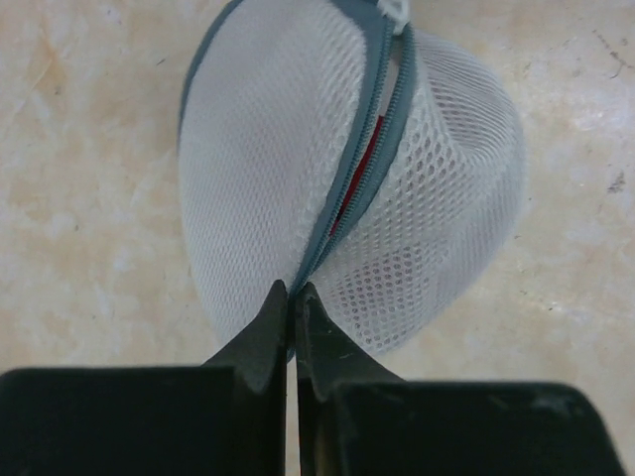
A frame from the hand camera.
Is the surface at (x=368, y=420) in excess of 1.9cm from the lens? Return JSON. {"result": true}
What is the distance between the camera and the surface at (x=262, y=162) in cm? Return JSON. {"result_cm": 15.4}
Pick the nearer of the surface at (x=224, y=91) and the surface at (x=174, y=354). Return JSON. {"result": "surface at (x=224, y=91)"}
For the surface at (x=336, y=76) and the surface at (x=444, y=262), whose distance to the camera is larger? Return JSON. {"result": "surface at (x=444, y=262)"}
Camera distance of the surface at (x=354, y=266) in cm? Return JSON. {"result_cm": 14.3}
